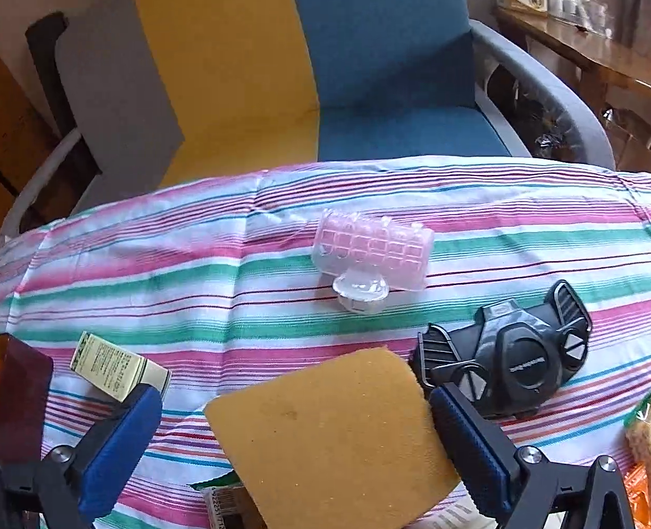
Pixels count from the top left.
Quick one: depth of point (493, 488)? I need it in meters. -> 0.058 m.
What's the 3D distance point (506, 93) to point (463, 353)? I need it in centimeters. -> I'd say 104.8 cm.
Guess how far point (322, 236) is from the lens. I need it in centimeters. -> It's 18.1 cm away.
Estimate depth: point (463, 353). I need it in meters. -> It's roughly 0.135 m from the lens.
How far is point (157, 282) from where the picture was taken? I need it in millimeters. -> The camera is 218 mm from point (157, 282).
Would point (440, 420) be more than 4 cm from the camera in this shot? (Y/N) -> Y
